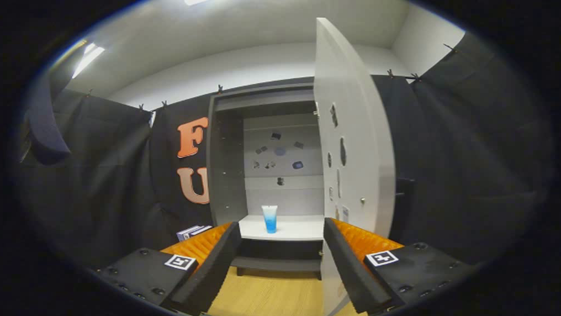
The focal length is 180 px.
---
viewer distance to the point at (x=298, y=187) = 873 millimeters
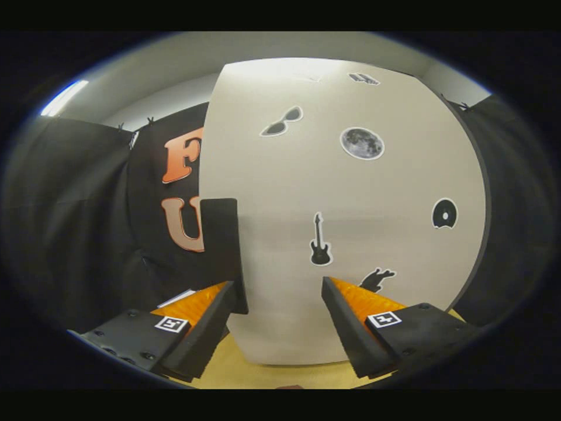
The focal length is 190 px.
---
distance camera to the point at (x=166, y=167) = 953 millimeters
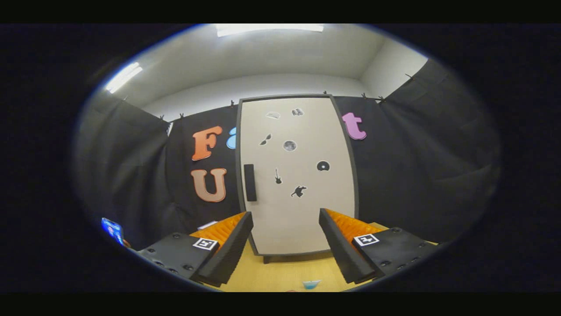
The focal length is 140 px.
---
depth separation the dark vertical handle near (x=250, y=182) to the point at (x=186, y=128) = 660 millimeters
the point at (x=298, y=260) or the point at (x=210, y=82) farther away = the point at (x=210, y=82)
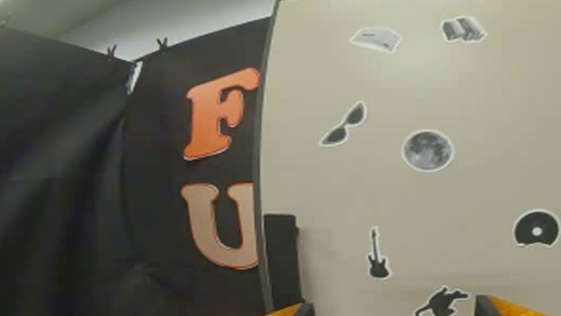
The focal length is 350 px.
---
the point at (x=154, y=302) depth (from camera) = 1199 millimeters
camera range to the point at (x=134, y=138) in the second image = 1030 millimeters
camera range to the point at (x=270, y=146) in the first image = 911 millimeters
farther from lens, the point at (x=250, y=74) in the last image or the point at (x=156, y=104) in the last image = the point at (x=156, y=104) in the last image
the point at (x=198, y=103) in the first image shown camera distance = 1299 millimeters
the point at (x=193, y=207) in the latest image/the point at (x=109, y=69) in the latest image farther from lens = the point at (x=109, y=69) in the latest image
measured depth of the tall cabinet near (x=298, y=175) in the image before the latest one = 501 millimeters
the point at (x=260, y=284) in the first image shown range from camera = 559 millimeters
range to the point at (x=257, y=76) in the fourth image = 1184 millimeters
